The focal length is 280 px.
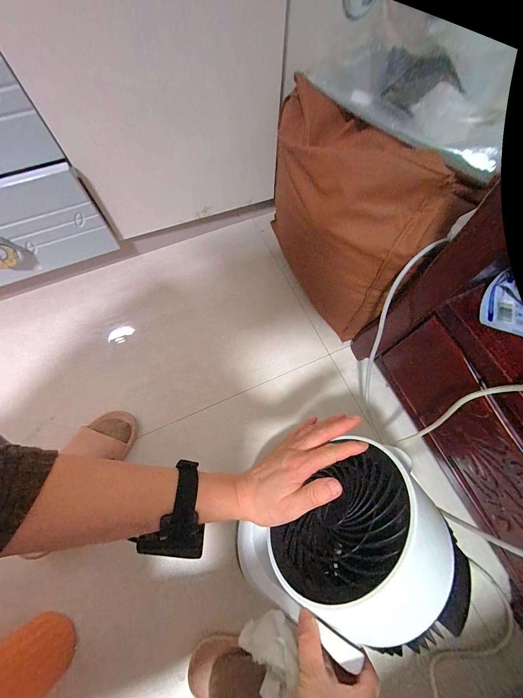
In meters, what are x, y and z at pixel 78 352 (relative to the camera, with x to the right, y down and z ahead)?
(-0.447, 0.010, 0.680)

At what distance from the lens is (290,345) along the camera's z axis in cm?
69.9

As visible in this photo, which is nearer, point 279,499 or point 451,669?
point 279,499

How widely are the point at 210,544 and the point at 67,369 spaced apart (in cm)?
50.8

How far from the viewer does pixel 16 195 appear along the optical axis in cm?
49.4

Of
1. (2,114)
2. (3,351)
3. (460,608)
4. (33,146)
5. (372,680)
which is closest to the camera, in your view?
(372,680)

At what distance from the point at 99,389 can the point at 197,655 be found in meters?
0.528

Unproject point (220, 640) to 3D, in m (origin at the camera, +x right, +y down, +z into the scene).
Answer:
(-0.069, 0.499, 0.476)

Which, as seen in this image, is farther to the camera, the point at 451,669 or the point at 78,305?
the point at 78,305

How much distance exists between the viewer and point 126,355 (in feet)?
2.242

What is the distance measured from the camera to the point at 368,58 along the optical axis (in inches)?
17.09

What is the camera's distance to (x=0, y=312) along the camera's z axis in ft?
2.363

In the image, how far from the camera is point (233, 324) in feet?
2.363

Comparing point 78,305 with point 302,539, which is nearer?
point 302,539

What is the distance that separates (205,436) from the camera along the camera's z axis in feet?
1.997

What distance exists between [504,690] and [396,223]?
750 mm

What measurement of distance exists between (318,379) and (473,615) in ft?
1.684

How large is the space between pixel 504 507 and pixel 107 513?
552mm

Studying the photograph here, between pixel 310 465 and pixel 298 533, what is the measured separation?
11.7 cm

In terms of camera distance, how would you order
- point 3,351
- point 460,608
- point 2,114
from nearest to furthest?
point 460,608, point 2,114, point 3,351

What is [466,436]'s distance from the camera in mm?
447

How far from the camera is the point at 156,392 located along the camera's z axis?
643 mm

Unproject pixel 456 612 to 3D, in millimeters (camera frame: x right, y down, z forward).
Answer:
(219, 295, 312)
